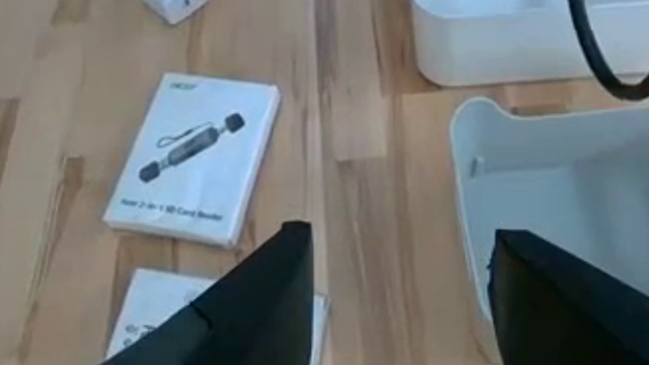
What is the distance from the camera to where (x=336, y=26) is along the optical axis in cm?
48.5

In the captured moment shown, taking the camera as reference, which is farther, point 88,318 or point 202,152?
point 202,152

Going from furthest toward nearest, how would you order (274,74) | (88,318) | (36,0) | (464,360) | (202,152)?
1. (36,0)
2. (274,74)
3. (202,152)
4. (88,318)
5. (464,360)

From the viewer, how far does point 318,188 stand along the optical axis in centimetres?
42.0

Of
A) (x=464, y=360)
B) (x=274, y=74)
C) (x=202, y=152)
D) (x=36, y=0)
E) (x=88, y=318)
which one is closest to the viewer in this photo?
(x=464, y=360)

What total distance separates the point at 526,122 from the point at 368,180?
0.351ft

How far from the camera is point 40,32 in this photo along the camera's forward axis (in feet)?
1.660

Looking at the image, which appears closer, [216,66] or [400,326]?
[400,326]

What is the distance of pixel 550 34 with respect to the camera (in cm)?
39.3

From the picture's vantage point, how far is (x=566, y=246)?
38.5 centimetres

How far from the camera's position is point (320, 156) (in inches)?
16.97

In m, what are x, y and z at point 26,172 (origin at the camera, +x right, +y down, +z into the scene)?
(-0.201, -0.007, 0.444)

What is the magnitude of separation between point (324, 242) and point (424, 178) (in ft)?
0.251

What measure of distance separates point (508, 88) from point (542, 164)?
0.067m

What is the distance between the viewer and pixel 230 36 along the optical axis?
1.603 ft

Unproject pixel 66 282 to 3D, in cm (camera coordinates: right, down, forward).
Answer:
(-15.6, 6.0, 40.3)

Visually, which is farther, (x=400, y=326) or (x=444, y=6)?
(x=444, y=6)

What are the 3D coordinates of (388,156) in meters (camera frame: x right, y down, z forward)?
(0.043, -0.018, 0.427)

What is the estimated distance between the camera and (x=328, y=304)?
38.3 cm

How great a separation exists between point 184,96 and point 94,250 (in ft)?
0.382

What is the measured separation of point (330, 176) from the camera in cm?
42.3

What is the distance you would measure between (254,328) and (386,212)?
34.1 cm

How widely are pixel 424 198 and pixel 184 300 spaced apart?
0.516ft
